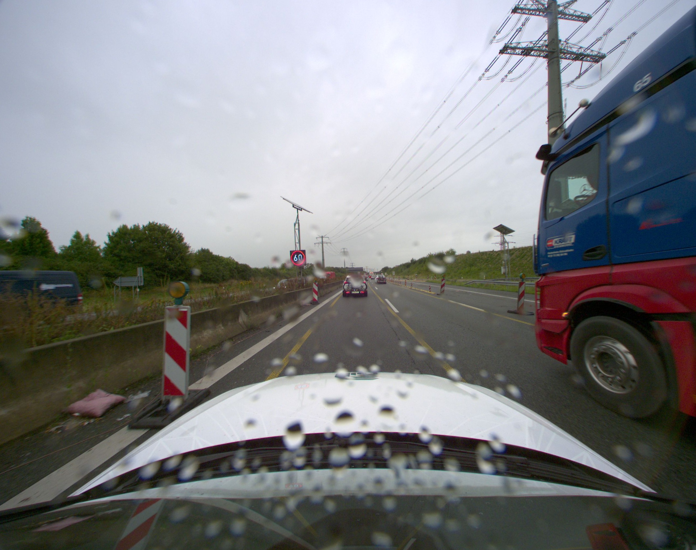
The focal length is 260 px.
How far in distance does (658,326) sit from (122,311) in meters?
7.32

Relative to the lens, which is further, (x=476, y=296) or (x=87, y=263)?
(x=87, y=263)

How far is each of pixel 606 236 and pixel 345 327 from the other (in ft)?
20.1

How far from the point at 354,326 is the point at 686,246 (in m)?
6.48

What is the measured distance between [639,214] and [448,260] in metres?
76.2

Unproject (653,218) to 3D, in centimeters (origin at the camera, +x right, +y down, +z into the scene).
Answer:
(274, -50, 238)

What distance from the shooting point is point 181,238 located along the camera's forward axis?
4948 centimetres

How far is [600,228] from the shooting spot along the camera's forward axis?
2.95 m

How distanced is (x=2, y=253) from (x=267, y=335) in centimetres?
4631

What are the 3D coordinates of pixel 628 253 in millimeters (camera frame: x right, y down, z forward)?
(2795, -200, 2644)

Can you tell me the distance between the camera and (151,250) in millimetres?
43777

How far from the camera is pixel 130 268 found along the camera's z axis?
135ft

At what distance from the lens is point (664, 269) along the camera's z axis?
7.63 feet

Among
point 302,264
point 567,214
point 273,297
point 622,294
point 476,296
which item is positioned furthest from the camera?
point 302,264

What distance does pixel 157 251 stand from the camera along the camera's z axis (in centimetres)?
4422

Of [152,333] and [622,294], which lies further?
[152,333]

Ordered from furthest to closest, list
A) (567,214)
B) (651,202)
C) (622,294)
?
(567,214) → (622,294) → (651,202)

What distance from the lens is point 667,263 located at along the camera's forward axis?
232 cm

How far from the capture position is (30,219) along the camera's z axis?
35.5 meters

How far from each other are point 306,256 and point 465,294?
11707 millimetres

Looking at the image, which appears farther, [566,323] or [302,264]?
[302,264]

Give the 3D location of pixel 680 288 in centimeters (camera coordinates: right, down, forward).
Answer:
(281, 12, 223)

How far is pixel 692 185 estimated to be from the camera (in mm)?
2132
